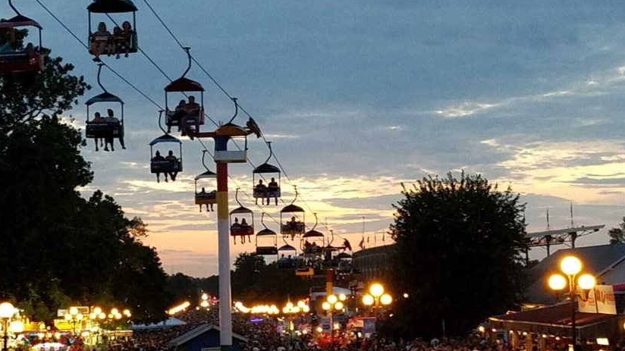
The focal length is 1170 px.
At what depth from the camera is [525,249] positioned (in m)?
65.3

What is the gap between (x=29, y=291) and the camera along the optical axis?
2191 inches

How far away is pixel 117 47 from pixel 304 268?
48972 millimetres

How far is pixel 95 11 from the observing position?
65.0 feet

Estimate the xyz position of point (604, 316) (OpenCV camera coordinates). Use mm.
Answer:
(9162, 4434, 36956)

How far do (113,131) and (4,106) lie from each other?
26758 millimetres

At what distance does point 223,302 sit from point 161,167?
454 inches

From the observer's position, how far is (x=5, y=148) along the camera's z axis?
4768 centimetres

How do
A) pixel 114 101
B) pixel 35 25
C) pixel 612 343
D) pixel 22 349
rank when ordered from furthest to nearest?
pixel 22 349 → pixel 612 343 → pixel 114 101 → pixel 35 25

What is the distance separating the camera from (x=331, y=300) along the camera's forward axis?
62.1m

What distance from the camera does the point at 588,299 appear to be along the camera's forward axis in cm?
3657

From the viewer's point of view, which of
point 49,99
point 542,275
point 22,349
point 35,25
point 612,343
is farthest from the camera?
point 542,275

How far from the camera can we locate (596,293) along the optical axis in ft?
117

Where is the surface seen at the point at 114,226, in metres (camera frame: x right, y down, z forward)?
(-12.00, 3.07, 70.44)

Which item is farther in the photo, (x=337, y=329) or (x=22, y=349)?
(x=337, y=329)

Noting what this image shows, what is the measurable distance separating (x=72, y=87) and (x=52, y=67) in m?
1.23

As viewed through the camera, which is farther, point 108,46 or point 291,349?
point 291,349

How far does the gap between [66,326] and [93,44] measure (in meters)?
59.0

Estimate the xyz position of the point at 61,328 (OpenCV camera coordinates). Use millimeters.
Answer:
(-16447, 10054, 76273)

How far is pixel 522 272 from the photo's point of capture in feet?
218

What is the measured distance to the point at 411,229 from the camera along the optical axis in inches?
2447

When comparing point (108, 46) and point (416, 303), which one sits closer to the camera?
point (108, 46)

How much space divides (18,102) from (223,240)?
14187mm
